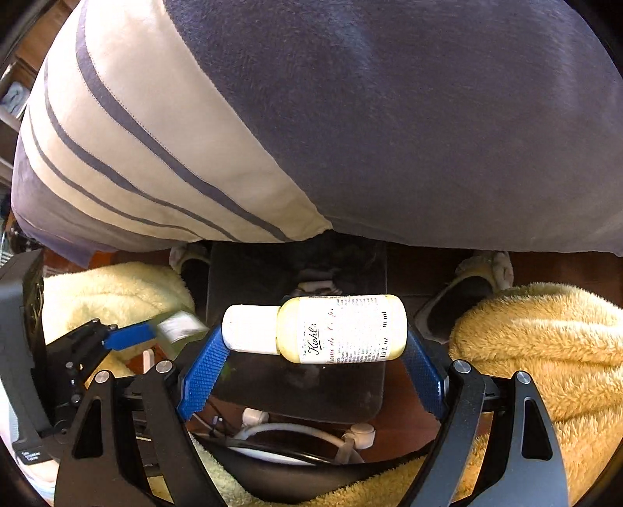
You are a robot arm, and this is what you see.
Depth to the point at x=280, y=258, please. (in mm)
244
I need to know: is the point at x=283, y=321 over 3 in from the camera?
yes
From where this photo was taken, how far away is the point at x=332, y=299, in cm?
10.4
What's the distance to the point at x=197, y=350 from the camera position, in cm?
8.3
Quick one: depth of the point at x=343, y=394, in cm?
19.5
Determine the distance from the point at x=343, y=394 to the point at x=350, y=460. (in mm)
228
